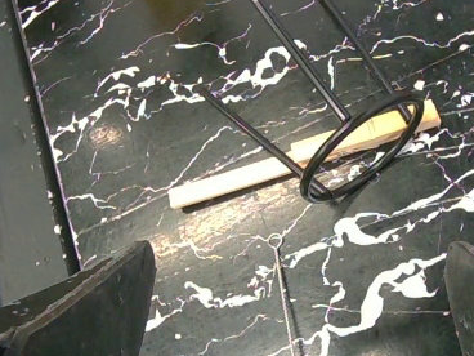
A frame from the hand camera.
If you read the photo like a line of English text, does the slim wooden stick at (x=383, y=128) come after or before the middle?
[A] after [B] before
A
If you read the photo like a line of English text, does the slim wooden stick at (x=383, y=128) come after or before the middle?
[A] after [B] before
A
